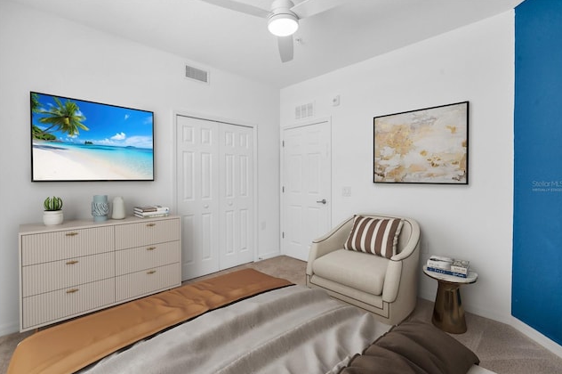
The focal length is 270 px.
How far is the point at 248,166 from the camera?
13.6 feet

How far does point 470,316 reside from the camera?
2602mm

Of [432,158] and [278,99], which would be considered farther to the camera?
[278,99]

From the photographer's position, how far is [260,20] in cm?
256

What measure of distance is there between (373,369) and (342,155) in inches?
118

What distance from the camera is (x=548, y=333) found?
2.08 m

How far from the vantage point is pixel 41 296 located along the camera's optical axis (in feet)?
7.15

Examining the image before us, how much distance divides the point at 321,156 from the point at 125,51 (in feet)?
8.83

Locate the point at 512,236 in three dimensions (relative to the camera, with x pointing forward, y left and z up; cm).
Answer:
(244, -207, -44)

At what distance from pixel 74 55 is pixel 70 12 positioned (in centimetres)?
37

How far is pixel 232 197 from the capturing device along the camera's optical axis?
3.96 metres

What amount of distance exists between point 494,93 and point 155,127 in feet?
11.5

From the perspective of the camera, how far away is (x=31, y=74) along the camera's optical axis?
2.40m

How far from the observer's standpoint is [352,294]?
2.56 m

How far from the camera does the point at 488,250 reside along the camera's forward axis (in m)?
2.58

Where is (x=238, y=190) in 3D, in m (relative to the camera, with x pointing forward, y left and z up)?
(4.04, 0.63, -0.05)

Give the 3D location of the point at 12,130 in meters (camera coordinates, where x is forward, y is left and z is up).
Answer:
(2.31, 2.29, 0.48)

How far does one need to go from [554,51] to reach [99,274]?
412cm

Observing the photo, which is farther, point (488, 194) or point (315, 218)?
point (315, 218)

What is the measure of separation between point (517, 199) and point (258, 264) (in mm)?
3119

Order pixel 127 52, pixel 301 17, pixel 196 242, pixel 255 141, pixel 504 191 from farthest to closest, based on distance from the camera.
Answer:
pixel 255 141 > pixel 196 242 > pixel 127 52 > pixel 504 191 > pixel 301 17

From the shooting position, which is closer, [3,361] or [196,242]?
[3,361]

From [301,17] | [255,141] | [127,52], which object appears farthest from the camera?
[255,141]
